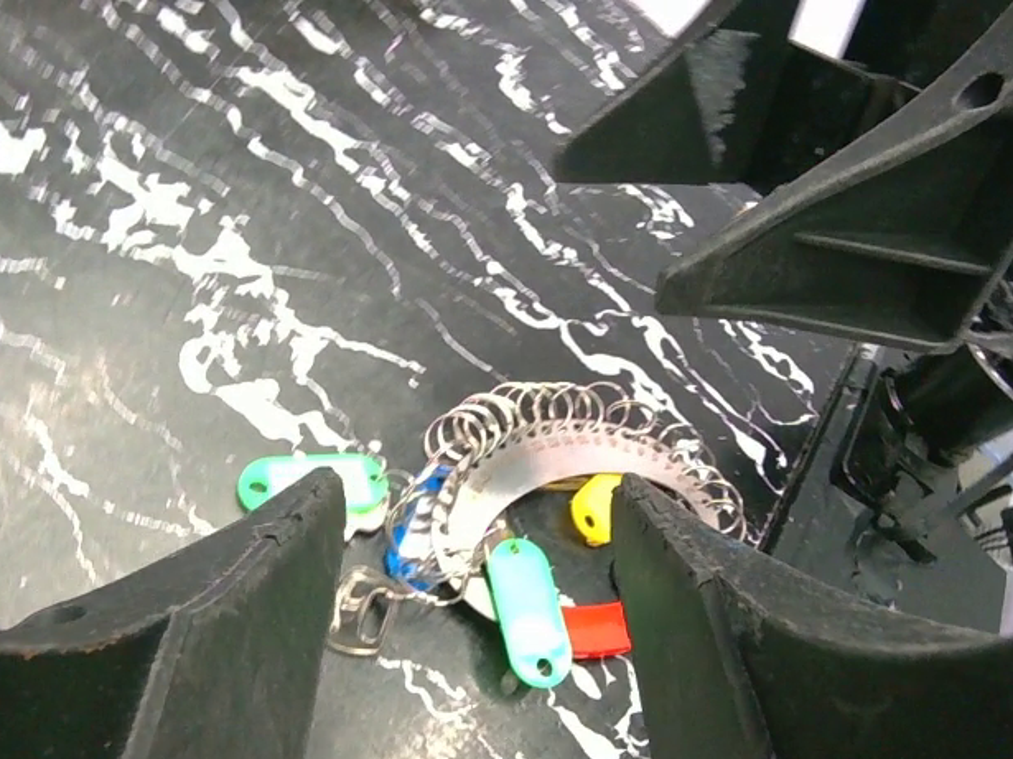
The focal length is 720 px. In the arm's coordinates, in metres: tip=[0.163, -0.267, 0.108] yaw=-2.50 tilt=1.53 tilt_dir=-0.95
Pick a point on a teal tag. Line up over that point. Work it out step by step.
Teal tag: at (516, 563)
Where the gripper would land: (337, 628)
Error right in the picture ≈ 0.054 m
Error up in the picture ≈ 0.025 m
Picture right, in the arm's axes = (cos(yaw), sin(yaw)) = (cos(-2.50), sin(-2.50)) = (-0.801, -0.598)
Picture up, in the arm's axes = (-sin(yaw), cos(yaw)) = (0.598, -0.801)
Move = error right × picture right + error up × picture up = 0.054 × (-0.801, -0.598) + 0.025 × (0.598, -0.801) = (-0.028, -0.052) m
Goal = tip + move = (0.163, -0.267) + (-0.028, -0.052) = (0.135, -0.319) m
Distance to move = √((-0.028)² + (-0.052)²) = 0.059 m
Lined up already (within 0.02 m)? 0.059 ≥ 0.02, so no
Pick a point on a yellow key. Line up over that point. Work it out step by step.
Yellow key: at (593, 494)
Where the gripper would land: (337, 628)
Error right in the picture ≈ 0.092 m
Error up in the picture ≈ 0.065 m
Picture right, in the arm's axes = (cos(yaw), sin(yaw)) = (cos(-2.50), sin(-2.50)) = (-0.801, -0.598)
Picture up, in the arm's axes = (-sin(yaw), cos(yaw)) = (0.598, -0.801)
Move = error right × picture right + error up × picture up = 0.092 × (-0.801, -0.598) + 0.065 × (0.598, -0.801) = (-0.035, -0.107) m
Goal = tip + move = (0.163, -0.267) + (-0.035, -0.107) = (0.128, -0.374) m
Distance to move = √((-0.035)² + (-0.107)²) = 0.113 m
Lined up already (within 0.02 m)? 0.113 ≥ 0.02, so no
